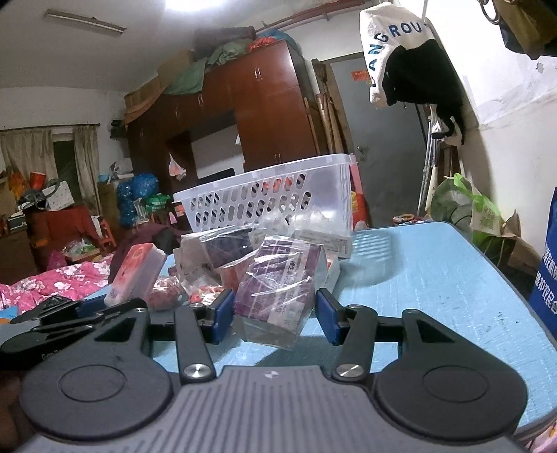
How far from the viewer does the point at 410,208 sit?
242.6 cm

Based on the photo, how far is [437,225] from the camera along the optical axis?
367 millimetres

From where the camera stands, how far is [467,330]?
0.426 feet

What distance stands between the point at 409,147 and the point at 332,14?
6.339 ft

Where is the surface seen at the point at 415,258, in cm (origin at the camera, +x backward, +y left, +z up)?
(-27.0, -16.0, -2.9)

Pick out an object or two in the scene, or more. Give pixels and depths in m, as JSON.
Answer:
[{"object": "purple plastic-wrapped pack", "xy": [279, 285], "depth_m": 0.132}, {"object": "pink pack", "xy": [135, 272], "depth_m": 0.209}]

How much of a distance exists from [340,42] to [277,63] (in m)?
0.919

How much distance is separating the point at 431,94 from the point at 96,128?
4398mm

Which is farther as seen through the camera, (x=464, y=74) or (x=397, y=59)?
(x=397, y=59)

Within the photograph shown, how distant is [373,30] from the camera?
2.997 ft

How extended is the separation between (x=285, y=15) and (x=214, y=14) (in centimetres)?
89.8

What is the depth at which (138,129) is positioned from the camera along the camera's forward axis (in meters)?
3.195

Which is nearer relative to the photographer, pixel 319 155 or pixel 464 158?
pixel 464 158

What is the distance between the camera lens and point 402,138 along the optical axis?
7.554ft

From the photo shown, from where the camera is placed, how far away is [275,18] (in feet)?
8.024

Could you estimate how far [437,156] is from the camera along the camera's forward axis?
144.7 centimetres

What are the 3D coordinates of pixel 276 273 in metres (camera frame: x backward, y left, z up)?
(-0.138, 0.000, -0.021)
